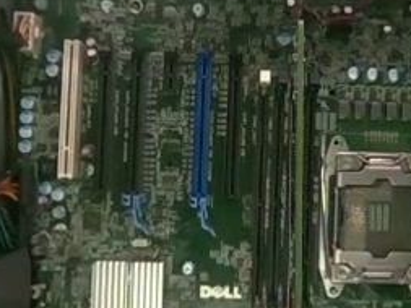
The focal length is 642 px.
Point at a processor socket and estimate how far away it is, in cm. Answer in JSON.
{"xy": [372, 218], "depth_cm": 40.8}
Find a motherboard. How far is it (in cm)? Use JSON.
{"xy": [169, 202], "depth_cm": 40.4}
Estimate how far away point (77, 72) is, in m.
0.39
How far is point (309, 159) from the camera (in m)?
0.41
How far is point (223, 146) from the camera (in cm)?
40.7
